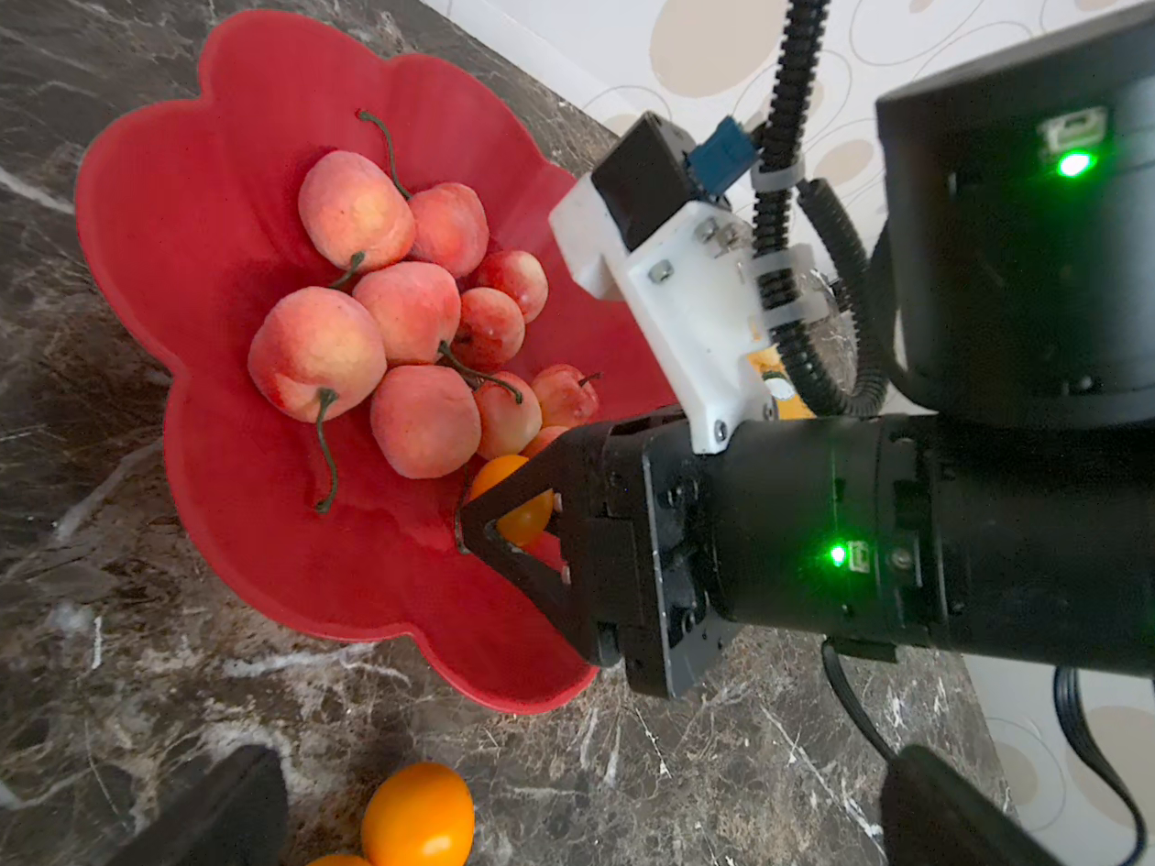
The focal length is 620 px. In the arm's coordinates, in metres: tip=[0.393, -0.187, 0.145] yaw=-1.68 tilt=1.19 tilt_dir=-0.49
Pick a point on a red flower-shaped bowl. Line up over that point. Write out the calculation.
Red flower-shaped bowl: at (243, 167)
Where the gripper would land: (264, 815)
Offset right in the image ≈ -0.069 m
Offset up in the image ≈ 0.176 m
Image right, in the arm's axes = (cos(yaw), sin(yaw)) = (cos(-1.68), sin(-1.68)) = (-0.109, -0.994)
Image up, in the arm's axes = (-sin(yaw), cos(yaw)) = (0.994, -0.109)
Move = offset right × image right + offset up × image up = -0.069 × (-0.109, -0.994) + 0.176 × (0.994, -0.109) = (0.182, 0.049) m
New position = tip + move = (0.393, -0.187) + (0.182, 0.049) = (0.575, -0.138) m
Length of the move = √(0.182² + 0.049²) = 0.188 m
Lined up before the move (within 0.02 m)? 0.188 ≥ 0.02, so no
